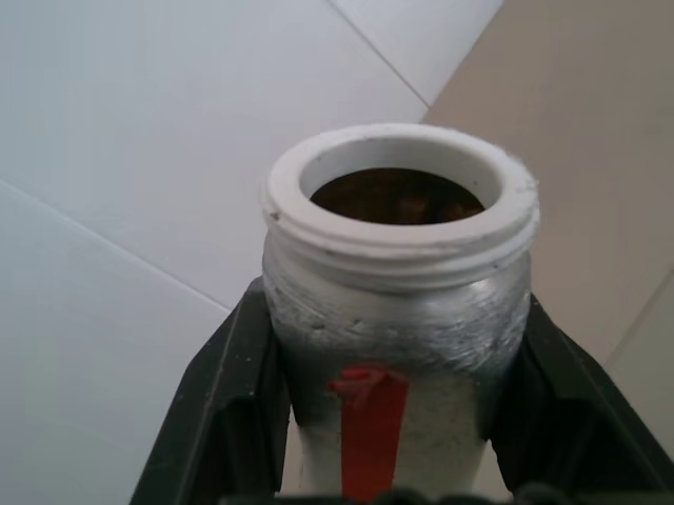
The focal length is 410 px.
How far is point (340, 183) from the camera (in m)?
0.07
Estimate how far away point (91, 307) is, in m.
0.53
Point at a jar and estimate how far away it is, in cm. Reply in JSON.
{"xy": [408, 310], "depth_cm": 5.5}
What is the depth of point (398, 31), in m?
0.58
